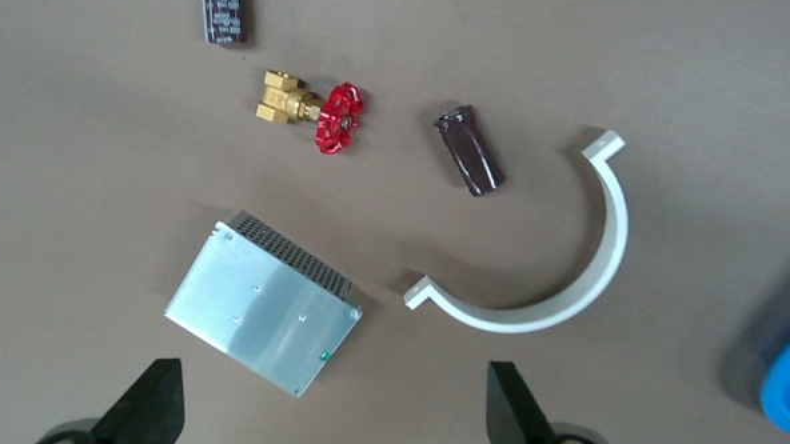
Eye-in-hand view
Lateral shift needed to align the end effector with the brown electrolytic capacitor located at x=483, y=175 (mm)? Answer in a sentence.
Taken left-right from the claw, the brown electrolytic capacitor located at x=483, y=175 is located 93 mm to the right.

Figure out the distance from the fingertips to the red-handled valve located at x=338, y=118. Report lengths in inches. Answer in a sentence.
The gap from the gripper tips to the red-handled valve located at x=338, y=118 is around 8.6 in.

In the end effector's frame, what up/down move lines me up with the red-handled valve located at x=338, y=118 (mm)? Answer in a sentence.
In gripper coordinates, the vertical correction needed to align with the red-handled valve located at x=338, y=118 is 97 mm up.

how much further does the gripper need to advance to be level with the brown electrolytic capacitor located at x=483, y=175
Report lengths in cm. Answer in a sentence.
Measured along the approach axis, the fingertips are short of the brown electrolytic capacitor located at x=483, y=175 by 21.2 cm.

